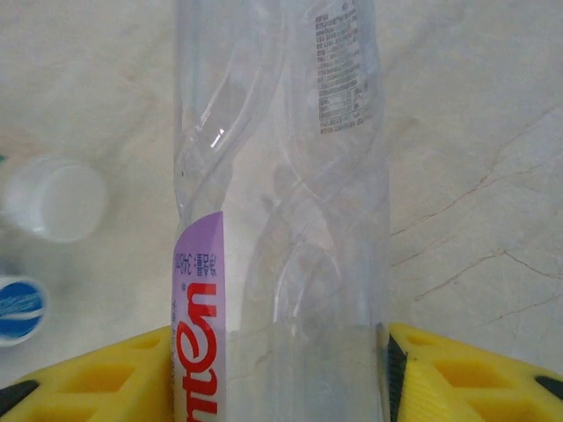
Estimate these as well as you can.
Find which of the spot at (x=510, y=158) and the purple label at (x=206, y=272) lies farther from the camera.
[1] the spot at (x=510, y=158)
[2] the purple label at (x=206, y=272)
1

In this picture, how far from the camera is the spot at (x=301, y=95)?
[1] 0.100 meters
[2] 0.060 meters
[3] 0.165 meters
3

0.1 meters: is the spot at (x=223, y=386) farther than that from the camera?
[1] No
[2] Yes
1

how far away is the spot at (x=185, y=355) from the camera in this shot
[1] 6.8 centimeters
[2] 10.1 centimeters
1

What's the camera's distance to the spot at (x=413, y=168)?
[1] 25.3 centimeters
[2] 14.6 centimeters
2

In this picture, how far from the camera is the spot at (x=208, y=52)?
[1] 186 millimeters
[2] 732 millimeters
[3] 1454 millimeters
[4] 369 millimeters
1

